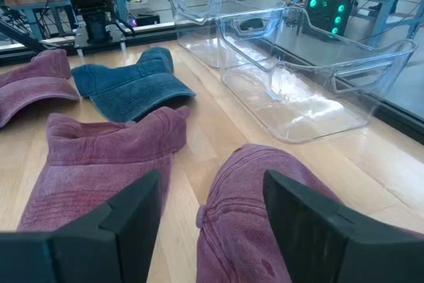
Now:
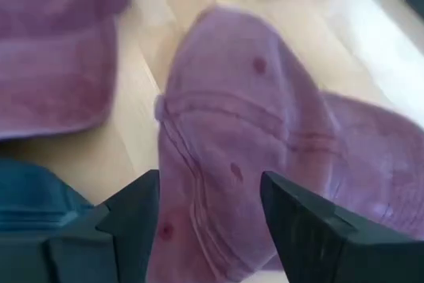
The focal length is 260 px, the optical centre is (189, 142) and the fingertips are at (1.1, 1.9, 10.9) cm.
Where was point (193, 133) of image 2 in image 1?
[228, 230]
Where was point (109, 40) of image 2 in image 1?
[165, 169]
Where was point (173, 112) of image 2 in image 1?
[211, 217]
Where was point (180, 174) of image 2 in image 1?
[217, 278]
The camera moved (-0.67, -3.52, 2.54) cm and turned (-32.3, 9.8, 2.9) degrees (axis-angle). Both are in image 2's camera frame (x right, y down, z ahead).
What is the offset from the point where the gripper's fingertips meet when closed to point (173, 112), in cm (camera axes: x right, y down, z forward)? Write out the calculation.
Match in image 1: (211, 217)
Lens distortion: small
Without the rotation = (211, 217) rotated by (32.3, -9.8, -2.9) degrees = (165, 66)
Disparity in y = 66 - 112 = -46 px
Pixels from centre = 66 - 142 = -76 px
Depth = (focal length · move down - pixels from centre · move ahead) / disparity = (260 · (-3.52) - (-76) · 2.54) / (-46) = (-915.2 - (-193.04)) / (-46) = -722.16 / (-46) = 15.7 cm
Right of the camera = (x - centre x) · depth / focal length = (173 - 189) · 15.7 / 260 = -1.0 cm
Down from the camera = (y - centre y) · depth / focal length = (112 - 142) · 15.7 / 260 = -1.8 cm
Offset = (right, down, depth) - fingertips = (-1.0, -1.8, 15.7) - (1.1, 1.9, 10.9) = (-2.1, -3.7, 4.8) cm
Between the fingers? no
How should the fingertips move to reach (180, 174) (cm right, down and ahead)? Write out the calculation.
Match in image 1: (217, 278)
Lens distortion: small
Without the rotation = (217, 278) rotated by (32.3, -9.8, -2.9) degrees = (173, 120)
Disparity in y = 120 - 174 = -54 px
Pixels from centre = 120 - 142 = -22 px
Depth = (focal length · move down - pixels from centre · move ahead) / disparity = (260 · (-3.52) - (-22) · 2.54) / (-54) = (-915.2 - (-55.88)) / (-54) = -859.32 / (-54) = 15.9 cm
Right of the camera = (x - centre x) · depth / focal length = (180 - 189) · 15.9 / 260 = -0.6 cm
Down from the camera = (y - centre y) · depth / focal length = (174 - 142) · 15.9 / 260 = 2.0 cm
Offset = (right, down, depth) - fingertips = (-0.6, 2.0, 15.9) - (1.1, 1.9, 10.9) = (-1.7, 0.1, 5.0) cm
Between the fingers? no
